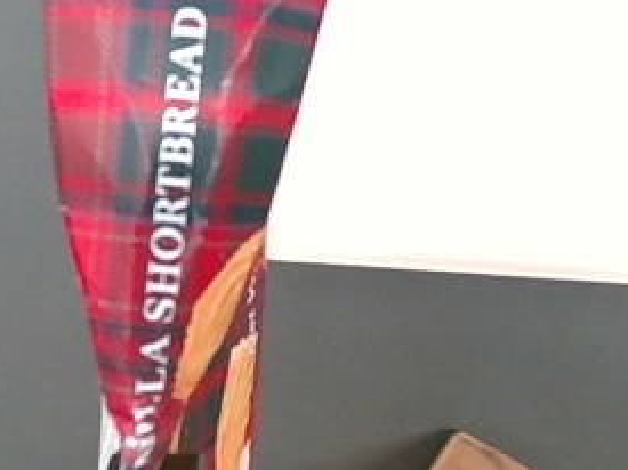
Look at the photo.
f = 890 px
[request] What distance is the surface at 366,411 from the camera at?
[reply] ~59 cm
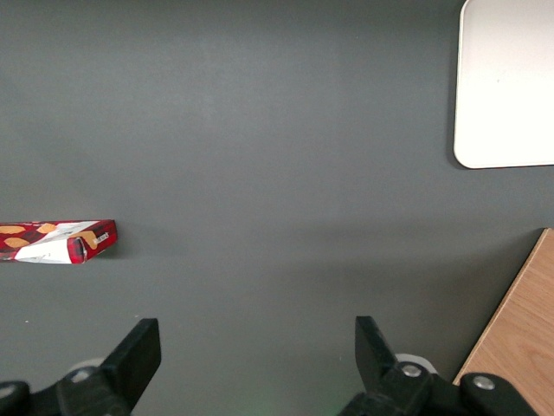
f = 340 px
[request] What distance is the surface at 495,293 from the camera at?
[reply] ~60 cm
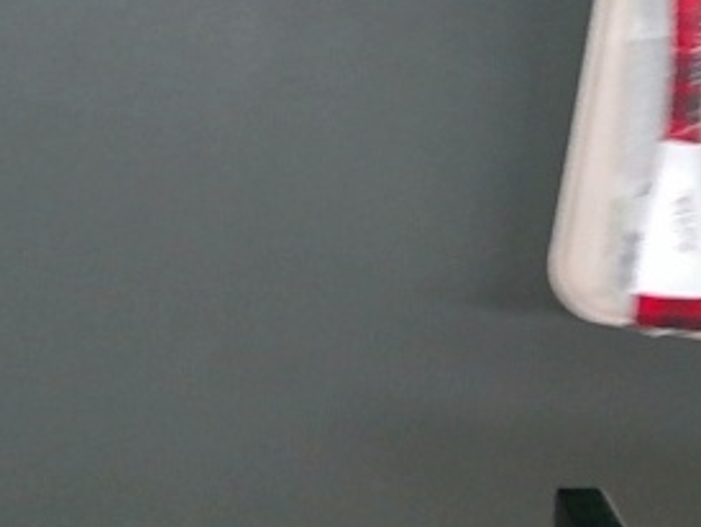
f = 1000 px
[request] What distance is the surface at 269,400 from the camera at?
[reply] ~60 cm
